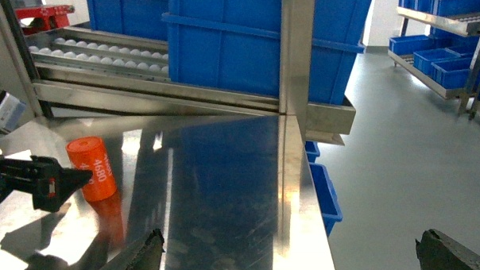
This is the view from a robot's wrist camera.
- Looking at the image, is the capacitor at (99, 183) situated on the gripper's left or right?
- Left.
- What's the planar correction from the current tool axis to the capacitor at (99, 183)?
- Left: 242 mm and down: 175 mm.
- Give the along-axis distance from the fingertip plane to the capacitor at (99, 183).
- 297 mm.
